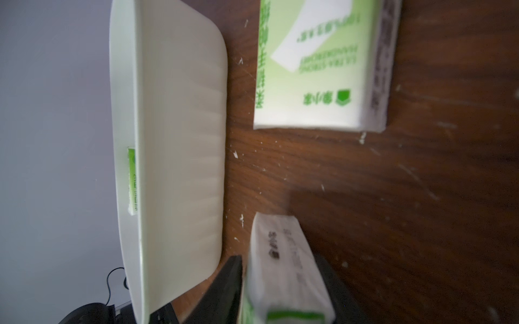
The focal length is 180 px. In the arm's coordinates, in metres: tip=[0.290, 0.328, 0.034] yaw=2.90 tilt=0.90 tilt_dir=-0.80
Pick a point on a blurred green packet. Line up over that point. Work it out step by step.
Blurred green packet: at (281, 266)
Where the gripper would land: (295, 256)
Offset right in the picture ≈ 0.019 m, ignoring height (the point only appears left of the landing spot because of the viewpoint)
Offset up in the picture ≈ 0.015 m, ignoring height (the point only appears below the landing spot because of the viewpoint)
Picture right, in the arm's axes = (cos(yaw), sin(yaw)) = (cos(2.90), sin(2.90)) = (-0.971, 0.239)
Picture up, in the arm's axes = (-sin(yaw), cos(yaw)) = (-0.239, -0.971)
Move = offset right × picture right + offset up × picture up = 0.019 × (-0.971, 0.239) + 0.015 × (-0.239, -0.971) = (-0.022, -0.010) m
Target = tip + move = (0.290, 0.328) + (-0.022, -0.010) = (0.268, 0.318) m
Distance to move = √((-0.022)² + (-0.010)²) = 0.024 m
Lined up already (within 0.02 m)? 0.024 ≥ 0.02, so no
